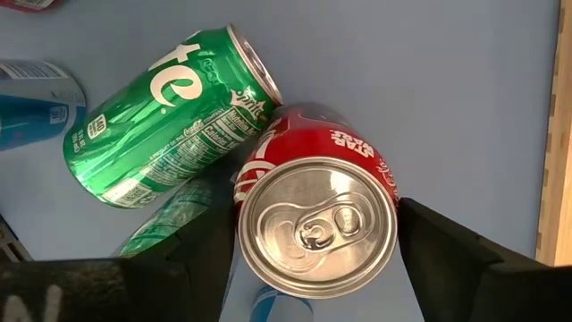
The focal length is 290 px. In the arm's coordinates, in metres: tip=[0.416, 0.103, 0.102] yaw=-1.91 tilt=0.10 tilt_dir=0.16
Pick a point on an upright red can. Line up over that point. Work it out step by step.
Upright red can: pixel (317, 219)
Where the gripper would land: (315, 212)
Error right in the picture ≈ 0.000 m
Error up in the picture ≈ 0.004 m
Picture right, in the arm's axes = (cos(yaw), sin(yaw)) = (cos(-1.91), sin(-1.91)) = (-0.333, -0.943)
Picture up, in the arm's axes = (-sin(yaw), cos(yaw)) = (0.943, -0.333)
Move = error right * picture right + error up * picture up = 0.000 * (-0.333, -0.943) + 0.004 * (0.943, -0.333) = (0.004, -0.001) m
Target = tip + move = (0.416, 0.103) + (0.004, -0.001) = (0.420, 0.102) m
Length of the move = sqrt(0.004^2 + (-0.001)^2) = 0.004 m
Lined up before moving (within 0.02 m)? 0.004 < 0.02, so yes
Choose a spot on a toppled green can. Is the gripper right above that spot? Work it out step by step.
Toppled green can: pixel (165, 117)
Where the gripper would land: (315, 212)
Error right in the picture ≈ -0.066 m
Error up in the picture ≈ 0.032 m
Picture right, in the arm's axes = (cos(yaw), sin(yaw)) = (cos(-1.91), sin(-1.91)) = (-0.333, -0.943)
Picture up, in the arm's axes = (-sin(yaw), cos(yaw)) = (0.943, -0.333)
Move = error right * picture right + error up * picture up = -0.066 * (-0.333, -0.943) + 0.032 * (0.943, -0.333) = (0.052, 0.052) m
Target = tip + move = (0.416, 0.103) + (0.052, 0.052) = (0.468, 0.155) m
Length of the move = sqrt(0.052^2 + 0.052^2) = 0.074 m
Lined up (within 0.02 m)? 0.074 >= 0.02, so no
